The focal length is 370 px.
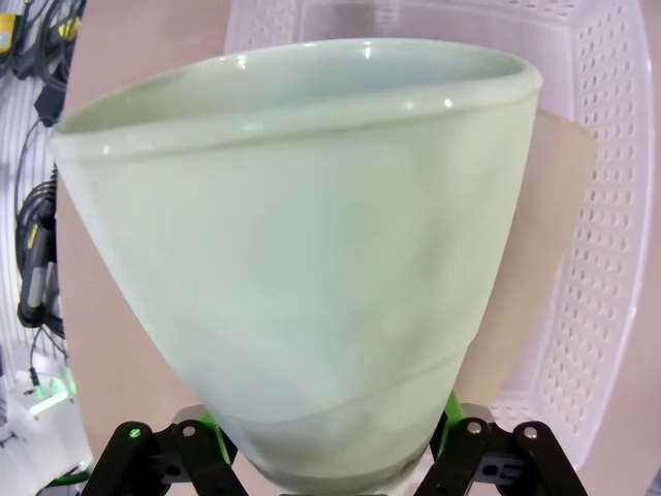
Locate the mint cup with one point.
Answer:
[310,258]

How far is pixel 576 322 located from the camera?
7.47 inches

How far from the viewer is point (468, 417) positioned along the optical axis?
99 mm

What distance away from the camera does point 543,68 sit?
0.641 ft

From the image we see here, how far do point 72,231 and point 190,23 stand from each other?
0.657 feet

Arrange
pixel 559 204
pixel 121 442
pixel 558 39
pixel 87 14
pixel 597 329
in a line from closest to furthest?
pixel 121 442 → pixel 559 204 → pixel 597 329 → pixel 558 39 → pixel 87 14

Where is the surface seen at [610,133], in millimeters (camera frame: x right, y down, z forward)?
(150, -68, 156)

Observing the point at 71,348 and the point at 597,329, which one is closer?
the point at 597,329

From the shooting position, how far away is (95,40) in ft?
0.792

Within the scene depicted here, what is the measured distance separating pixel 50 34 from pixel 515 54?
0.600 m

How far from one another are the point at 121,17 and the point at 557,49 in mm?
339

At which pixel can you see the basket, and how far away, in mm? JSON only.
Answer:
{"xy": [609, 206], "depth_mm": 161}

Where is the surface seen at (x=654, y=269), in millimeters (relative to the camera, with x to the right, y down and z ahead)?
(232, 8, 201)

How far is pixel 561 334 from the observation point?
0.682ft

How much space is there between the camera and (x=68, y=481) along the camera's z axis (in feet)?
1.414

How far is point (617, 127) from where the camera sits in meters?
0.149

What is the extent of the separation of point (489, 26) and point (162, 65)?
0.766ft

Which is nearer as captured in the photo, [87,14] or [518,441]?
[518,441]

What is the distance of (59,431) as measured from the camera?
0.424 metres
